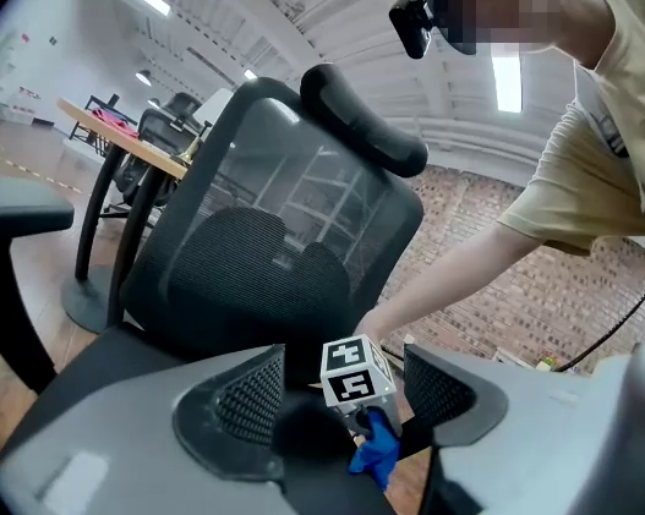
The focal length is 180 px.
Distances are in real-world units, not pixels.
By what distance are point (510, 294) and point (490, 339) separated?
0.442 metres

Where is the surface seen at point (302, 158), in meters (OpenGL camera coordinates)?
(-0.040, 0.189, -0.329)

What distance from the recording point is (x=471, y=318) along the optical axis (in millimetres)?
1274

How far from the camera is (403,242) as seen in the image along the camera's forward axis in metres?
0.420

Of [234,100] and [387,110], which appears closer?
[234,100]

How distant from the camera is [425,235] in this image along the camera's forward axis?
1.788m

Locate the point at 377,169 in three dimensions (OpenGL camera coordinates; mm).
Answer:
(128, 213, -404)

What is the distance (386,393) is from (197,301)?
30.4cm

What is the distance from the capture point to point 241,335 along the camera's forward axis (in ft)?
1.017

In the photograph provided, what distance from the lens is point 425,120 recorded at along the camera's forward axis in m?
1.602

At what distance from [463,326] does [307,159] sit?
179.1 cm

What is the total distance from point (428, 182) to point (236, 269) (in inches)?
92.90

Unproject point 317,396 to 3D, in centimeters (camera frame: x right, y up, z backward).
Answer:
(-1.8, -30.7, -35.0)

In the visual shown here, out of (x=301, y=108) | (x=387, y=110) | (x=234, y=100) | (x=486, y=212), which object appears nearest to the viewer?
(x=234, y=100)

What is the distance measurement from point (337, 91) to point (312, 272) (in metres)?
0.395

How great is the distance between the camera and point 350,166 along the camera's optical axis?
1.225ft

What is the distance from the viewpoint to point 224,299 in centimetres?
28.3

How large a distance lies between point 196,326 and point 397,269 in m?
1.902

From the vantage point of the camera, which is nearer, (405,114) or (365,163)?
(365,163)

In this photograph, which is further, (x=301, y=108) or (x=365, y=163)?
(x=365, y=163)

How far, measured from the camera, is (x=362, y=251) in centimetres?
37.9

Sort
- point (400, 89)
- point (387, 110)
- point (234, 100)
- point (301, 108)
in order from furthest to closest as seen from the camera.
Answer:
point (387, 110), point (400, 89), point (301, 108), point (234, 100)

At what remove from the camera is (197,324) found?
27.7 centimetres
